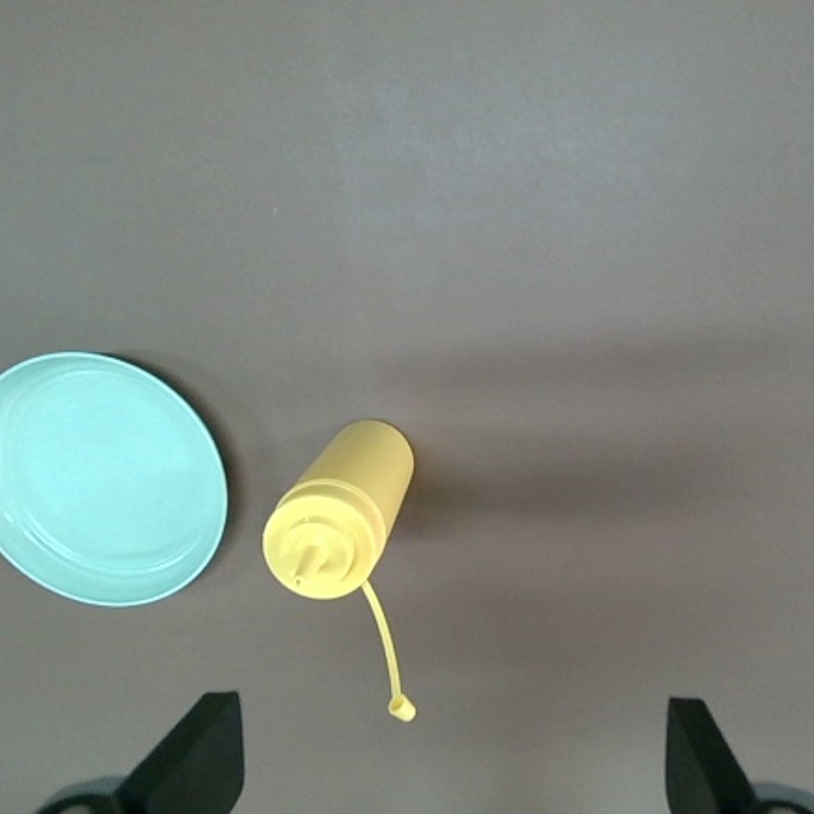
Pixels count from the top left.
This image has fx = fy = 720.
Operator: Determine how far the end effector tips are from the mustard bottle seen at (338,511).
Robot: approx. 239 mm
